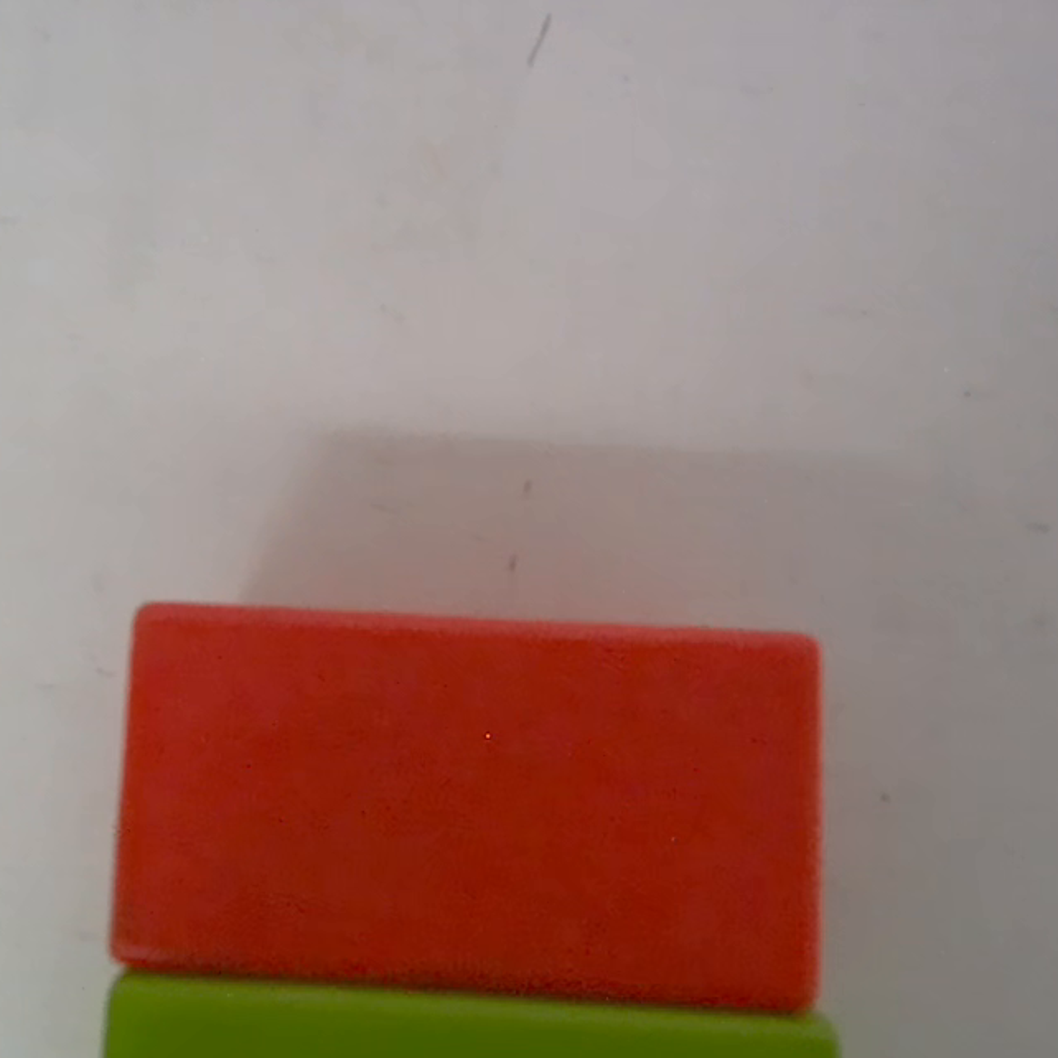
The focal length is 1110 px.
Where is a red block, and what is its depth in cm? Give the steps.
Pixel: (470, 808)
Opposite edges: (122, 787), (821, 825)
Span in the image = √((821 - 122)² + (825 - 787)²) = 700 px
Real span ≈ 5.7 cm
Distance = focal length · real span / span in the image = 1110 · 5.7 / 700 = 9.0 cm
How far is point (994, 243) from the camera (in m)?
0.125
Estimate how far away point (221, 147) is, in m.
0.129
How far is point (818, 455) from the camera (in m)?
0.122
